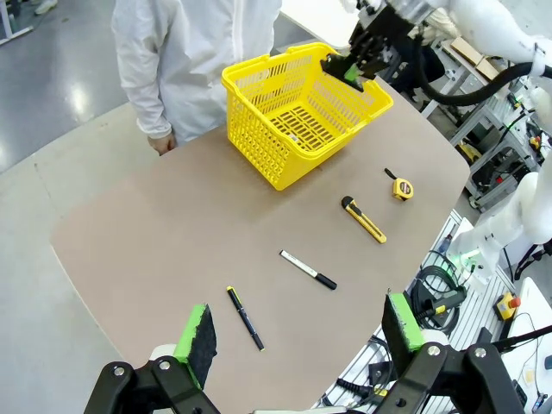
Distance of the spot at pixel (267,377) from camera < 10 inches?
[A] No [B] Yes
[A]
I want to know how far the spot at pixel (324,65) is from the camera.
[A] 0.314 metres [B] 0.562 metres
[B]
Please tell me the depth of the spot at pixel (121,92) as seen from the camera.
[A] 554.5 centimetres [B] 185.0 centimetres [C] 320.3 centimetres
[B]
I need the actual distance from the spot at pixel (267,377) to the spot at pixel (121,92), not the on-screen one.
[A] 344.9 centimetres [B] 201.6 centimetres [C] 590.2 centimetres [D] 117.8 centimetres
[B]
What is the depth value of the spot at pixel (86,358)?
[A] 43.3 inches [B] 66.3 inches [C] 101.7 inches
[A]
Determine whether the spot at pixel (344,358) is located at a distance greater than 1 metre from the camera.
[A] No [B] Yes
[A]
